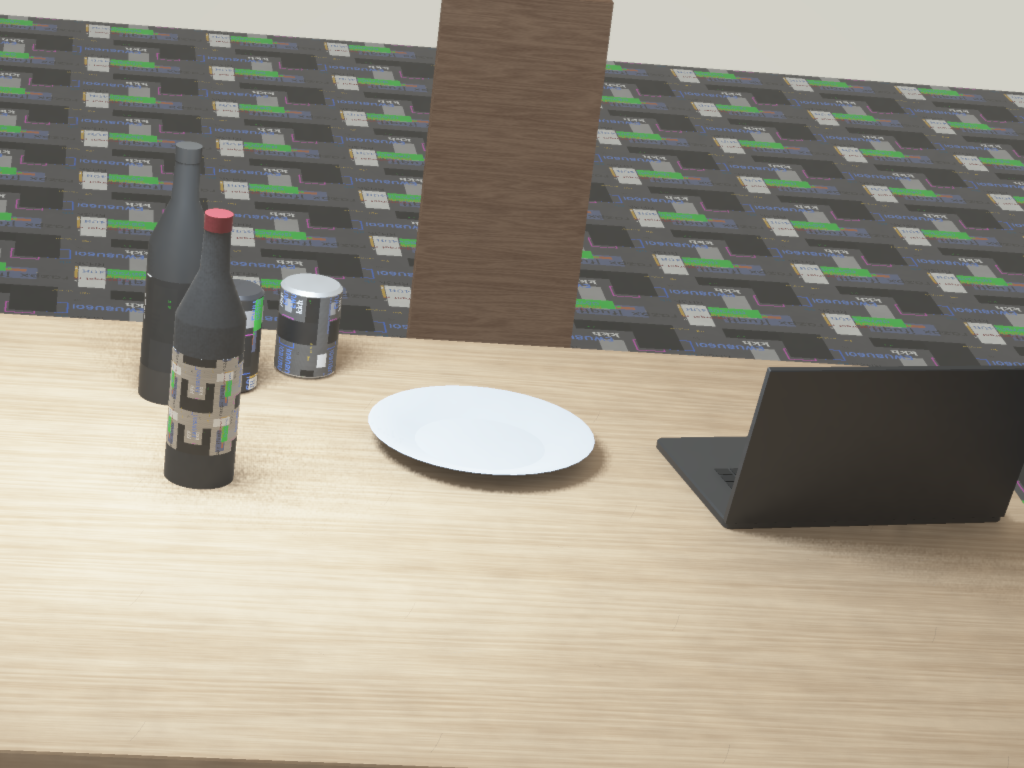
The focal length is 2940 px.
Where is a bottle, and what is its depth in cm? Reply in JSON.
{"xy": [206, 368], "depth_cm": 311.2}
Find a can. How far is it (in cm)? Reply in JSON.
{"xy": [308, 326], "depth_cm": 346.6}
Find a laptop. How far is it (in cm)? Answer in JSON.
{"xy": [865, 449], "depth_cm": 319.9}
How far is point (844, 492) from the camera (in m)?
3.23
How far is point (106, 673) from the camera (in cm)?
274.8
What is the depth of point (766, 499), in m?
3.21
